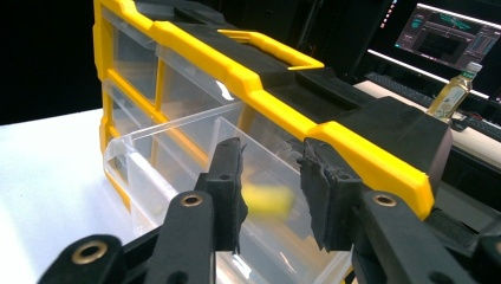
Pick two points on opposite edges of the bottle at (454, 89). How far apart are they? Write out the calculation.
True span ≈ 7.5 cm
Edge pixels: (447, 84), (464, 96)
Span in the image = sqrt((464 - 447)^2 + (96 - 84)^2) = 21 px
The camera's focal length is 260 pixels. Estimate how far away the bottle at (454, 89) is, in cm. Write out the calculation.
Distance from the camera = focal length * true span / span in the image = 260 * 7.5 / 21 = 92.9 cm
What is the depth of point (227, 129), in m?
0.183
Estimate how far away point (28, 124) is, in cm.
51.5
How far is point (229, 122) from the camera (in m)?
0.198
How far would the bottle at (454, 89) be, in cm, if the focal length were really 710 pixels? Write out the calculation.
Distance from the camera = focal length * true span / span in the image = 710 * 7.5 / 21 = 253.6 cm
